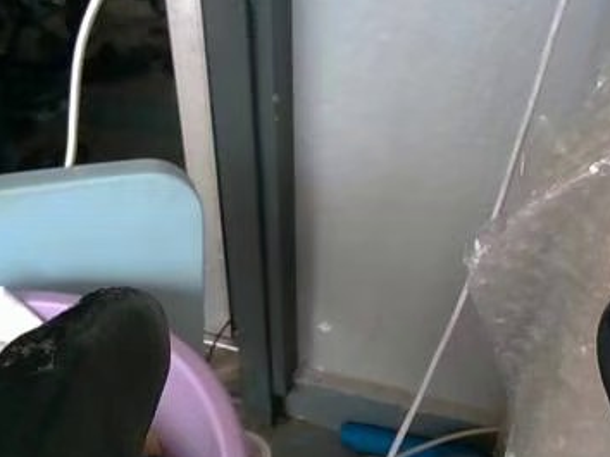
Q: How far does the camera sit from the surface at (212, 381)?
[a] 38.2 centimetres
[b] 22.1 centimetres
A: a
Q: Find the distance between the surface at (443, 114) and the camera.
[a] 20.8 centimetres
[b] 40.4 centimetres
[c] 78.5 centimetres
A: c
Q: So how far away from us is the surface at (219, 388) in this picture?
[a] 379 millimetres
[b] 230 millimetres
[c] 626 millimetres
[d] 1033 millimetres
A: a
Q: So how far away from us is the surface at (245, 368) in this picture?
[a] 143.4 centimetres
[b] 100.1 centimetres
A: b
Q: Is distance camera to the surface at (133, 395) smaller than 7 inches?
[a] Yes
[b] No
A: a
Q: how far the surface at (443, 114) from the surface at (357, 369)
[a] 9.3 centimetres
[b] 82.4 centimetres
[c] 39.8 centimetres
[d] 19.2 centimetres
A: c
